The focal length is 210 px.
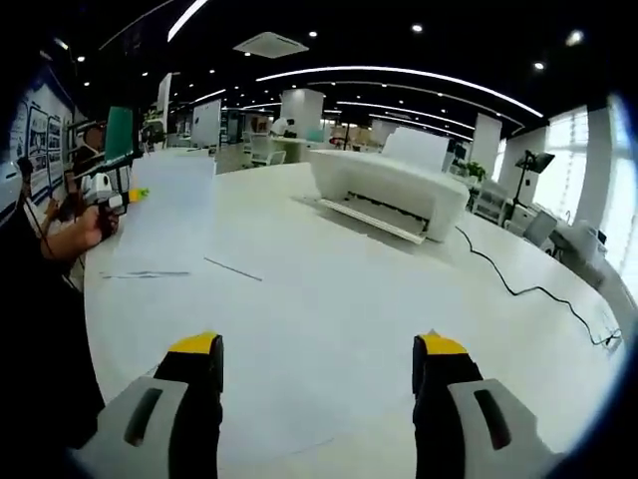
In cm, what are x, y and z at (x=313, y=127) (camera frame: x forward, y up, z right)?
(544.3, 334.9, -13.8)

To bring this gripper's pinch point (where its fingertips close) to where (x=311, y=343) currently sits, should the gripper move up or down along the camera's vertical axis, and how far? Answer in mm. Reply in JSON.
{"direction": "down", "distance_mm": 52}

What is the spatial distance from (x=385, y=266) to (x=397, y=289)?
0.194ft

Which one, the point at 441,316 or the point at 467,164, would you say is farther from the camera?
the point at 467,164

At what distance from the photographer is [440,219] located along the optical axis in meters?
0.414

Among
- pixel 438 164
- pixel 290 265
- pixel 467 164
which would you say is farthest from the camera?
pixel 467 164

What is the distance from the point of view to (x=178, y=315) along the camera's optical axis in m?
0.201

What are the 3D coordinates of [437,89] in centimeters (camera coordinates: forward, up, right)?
(331.2, 357.3, 277.0)

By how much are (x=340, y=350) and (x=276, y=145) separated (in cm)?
394.4

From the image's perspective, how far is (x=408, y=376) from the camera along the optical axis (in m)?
0.171

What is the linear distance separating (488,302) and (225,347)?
1.361ft

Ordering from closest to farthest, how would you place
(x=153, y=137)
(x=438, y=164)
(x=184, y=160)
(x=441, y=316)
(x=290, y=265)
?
(x=441, y=316) < (x=290, y=265) < (x=184, y=160) < (x=438, y=164) < (x=153, y=137)

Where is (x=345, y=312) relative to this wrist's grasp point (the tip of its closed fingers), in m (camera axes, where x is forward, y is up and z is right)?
(0.122, -0.032, 0.022)

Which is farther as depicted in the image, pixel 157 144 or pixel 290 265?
pixel 157 144

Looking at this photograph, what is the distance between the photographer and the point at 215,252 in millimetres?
324

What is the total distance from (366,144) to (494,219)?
419.9 cm

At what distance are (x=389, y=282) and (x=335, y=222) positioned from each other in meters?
0.223

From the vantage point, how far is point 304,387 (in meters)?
0.159

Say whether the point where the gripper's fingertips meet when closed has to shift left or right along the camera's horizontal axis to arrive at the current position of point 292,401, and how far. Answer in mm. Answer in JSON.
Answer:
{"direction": "left", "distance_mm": 34}

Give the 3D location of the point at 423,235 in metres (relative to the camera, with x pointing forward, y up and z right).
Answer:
(0.469, 0.019, 0.257)

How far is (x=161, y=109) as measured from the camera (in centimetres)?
210.9

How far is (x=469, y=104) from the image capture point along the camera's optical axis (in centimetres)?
333.8

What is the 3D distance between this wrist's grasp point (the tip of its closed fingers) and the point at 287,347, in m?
0.097

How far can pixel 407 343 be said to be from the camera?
211 millimetres

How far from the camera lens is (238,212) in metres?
0.482

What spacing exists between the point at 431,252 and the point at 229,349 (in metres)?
0.421

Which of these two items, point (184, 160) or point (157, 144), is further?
point (157, 144)
